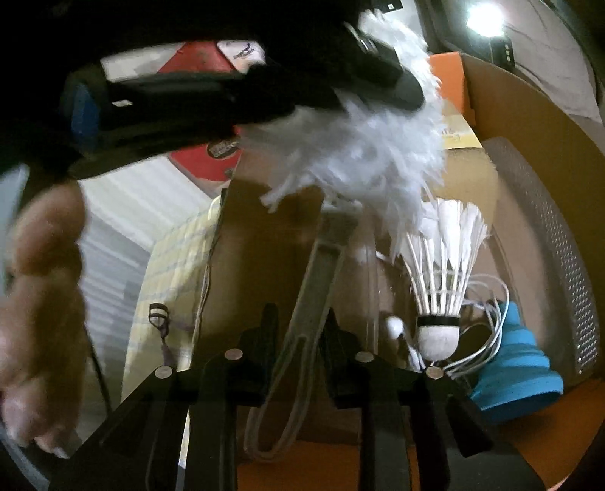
* **distance the spot at pixel (x=421, y=299) to the shuttlecock located at (x=441, y=263):** 2 cm
* **measured depth of the shuttlecock located at (x=441, y=263):** 11 cm
* **deeper object, the spot at pixel (x=473, y=257) vs the spot at pixel (x=133, y=246):** The spot at pixel (x=133, y=246)
